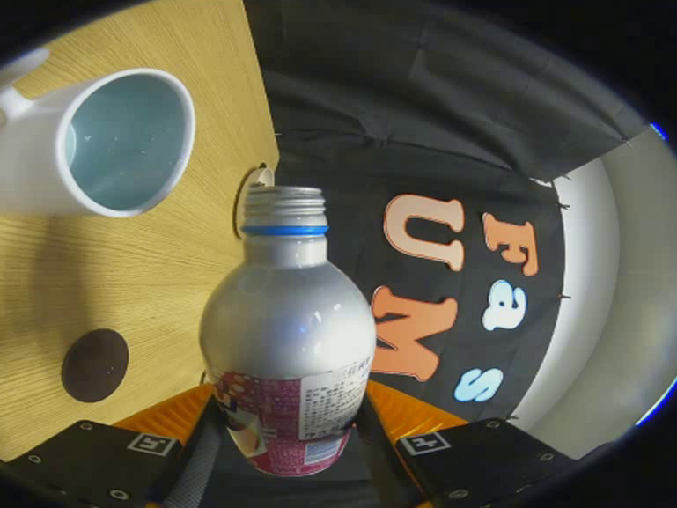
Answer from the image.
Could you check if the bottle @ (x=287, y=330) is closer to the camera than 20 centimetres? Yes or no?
Yes.
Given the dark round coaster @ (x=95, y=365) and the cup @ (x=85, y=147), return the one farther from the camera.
The dark round coaster.
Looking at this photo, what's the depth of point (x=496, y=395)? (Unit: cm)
78.6 centimetres.
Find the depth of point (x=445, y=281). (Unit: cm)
89.2 centimetres.
